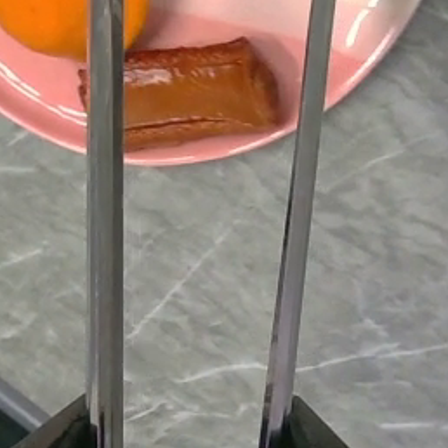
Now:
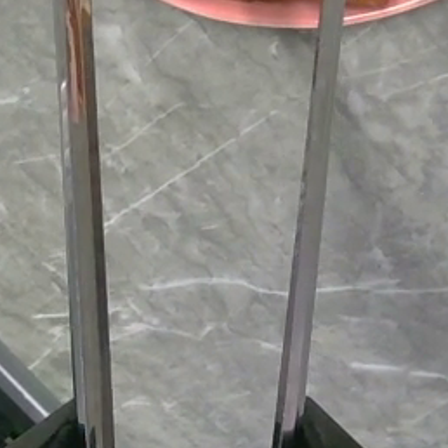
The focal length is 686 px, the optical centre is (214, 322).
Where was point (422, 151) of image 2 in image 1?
[377, 228]
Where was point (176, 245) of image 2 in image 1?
[193, 342]
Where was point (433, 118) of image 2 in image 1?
[375, 199]
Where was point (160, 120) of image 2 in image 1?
[149, 245]
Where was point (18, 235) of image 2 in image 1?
[70, 352]
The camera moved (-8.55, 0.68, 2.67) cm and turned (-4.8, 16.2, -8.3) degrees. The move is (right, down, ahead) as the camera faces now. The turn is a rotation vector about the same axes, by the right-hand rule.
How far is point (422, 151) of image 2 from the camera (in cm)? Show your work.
Same point in image 1: (377, 228)
Lens distortion: small
Corrected for the turn = (377, 228) rotated by (4.8, -16.2, 8.3) degrees = (197, 182)
Parallax in x = 197 - 422 = -225 px
Pixels from centre = 197 - 214 = -17 px
Depth = (focal length * move right - pixels from centre * move ahead) / parallax = (686 * (-8.55) - (-17) * 2.67) / (-225) = (-5865.3 - (-45.39)) / (-225) = -5819.91 / (-225) = 25.9 cm
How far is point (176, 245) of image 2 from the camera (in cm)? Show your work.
Same point in image 1: (193, 342)
Lens distortion: small
Corrected for the turn = (193, 342) rotated by (4.8, -16.2, 8.3) degrees = (-6, 266)
Parallax in x = -6 - 176 = -182 px
Pixels from centre = -6 - 214 = -220 px
Depth = (focal length * move right - pixels from centre * move ahead) / parallax = (686 * (-8.55) - (-220) * 2.67) / (-182) = (-5865.3 - (-587.4)) / (-182) = -5277.9 / (-182) = 29.0 cm
